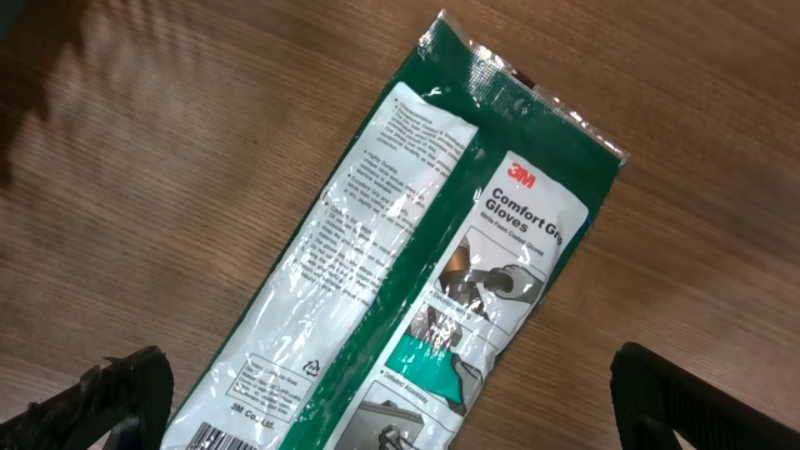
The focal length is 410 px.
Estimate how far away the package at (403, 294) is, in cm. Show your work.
Physical size ≈ 12.7 cm
Edge pixels: (299, 228), (496, 354)
Apparent size = √((496 − 299)² + (354 − 228)²) = 234 px
Distance from the camera = focal length × physical size / apparent size = 410 × 12.7 / 234 = 22.3 cm
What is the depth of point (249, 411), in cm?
19.2
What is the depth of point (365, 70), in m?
0.229
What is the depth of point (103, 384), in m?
0.065
